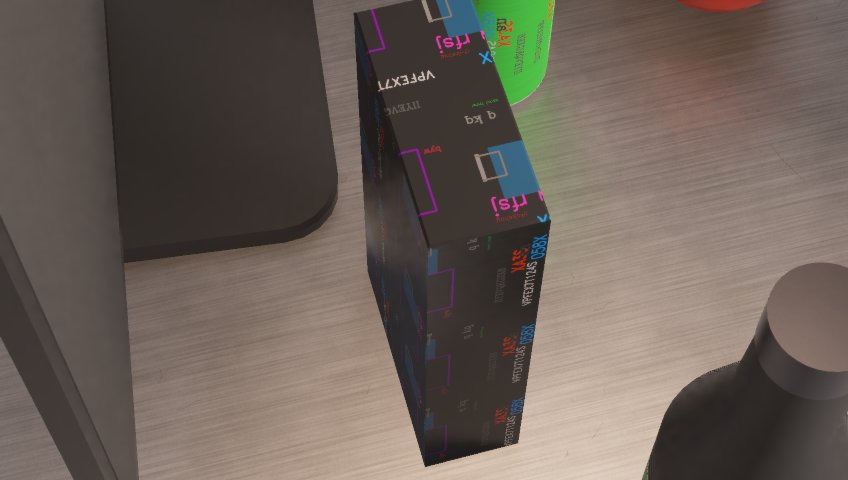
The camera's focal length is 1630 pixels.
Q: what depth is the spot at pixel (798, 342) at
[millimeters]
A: approx. 397 mm
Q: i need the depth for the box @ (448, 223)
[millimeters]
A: approx. 476 mm
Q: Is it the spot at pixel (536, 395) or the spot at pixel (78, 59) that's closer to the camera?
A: the spot at pixel (78, 59)
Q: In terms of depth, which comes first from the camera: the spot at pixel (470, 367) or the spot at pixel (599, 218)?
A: the spot at pixel (470, 367)
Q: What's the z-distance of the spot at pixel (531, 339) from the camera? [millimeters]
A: approx. 548 mm
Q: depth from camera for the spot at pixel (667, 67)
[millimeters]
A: approx. 717 mm
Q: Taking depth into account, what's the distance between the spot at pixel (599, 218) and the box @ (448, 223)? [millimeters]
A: approx. 214 mm
